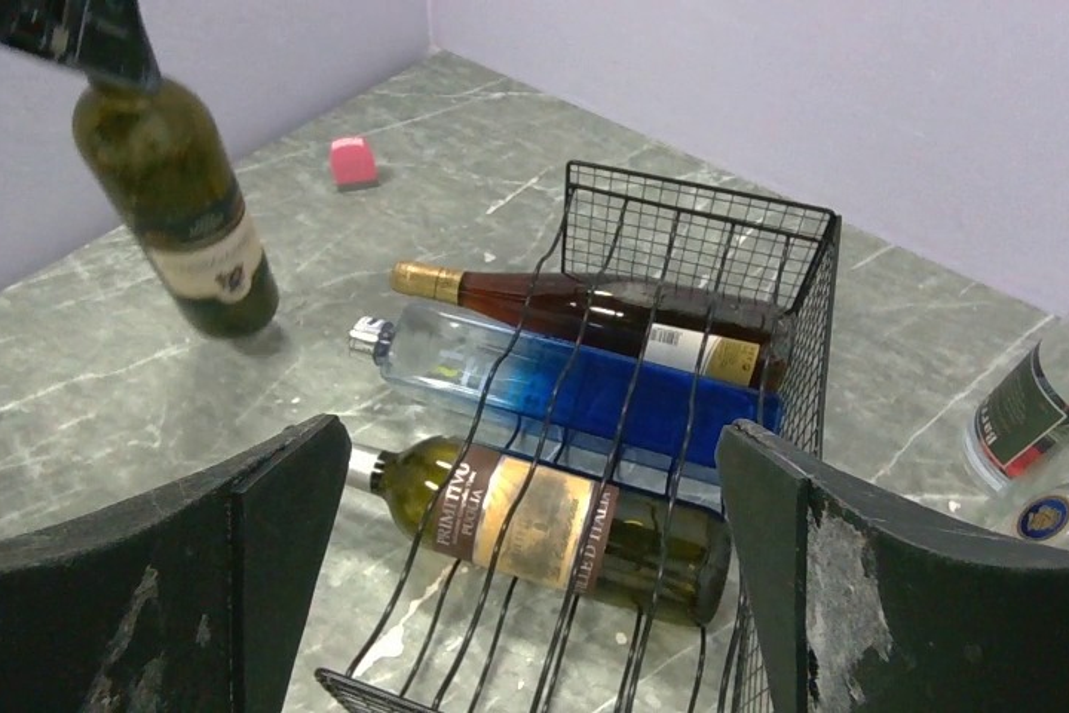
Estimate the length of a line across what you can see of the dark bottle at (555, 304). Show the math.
Actual span ≈ 30.5 cm
Edge pixels: (394, 272), (769, 347)
Span in pixels = √((769 - 394)² + (347 - 272)²) = 382 px
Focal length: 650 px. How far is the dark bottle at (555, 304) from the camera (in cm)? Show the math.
Distance = focal length · actual span / span in pixels = 650 · 30.5 / 382 = 51.9 cm
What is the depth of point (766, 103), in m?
0.649
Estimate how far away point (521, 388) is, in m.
0.446
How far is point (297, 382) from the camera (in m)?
0.529
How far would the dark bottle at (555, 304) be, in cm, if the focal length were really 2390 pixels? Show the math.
Distance = focal length · actual span / span in pixels = 2390 · 30.5 / 382 = 190.8 cm
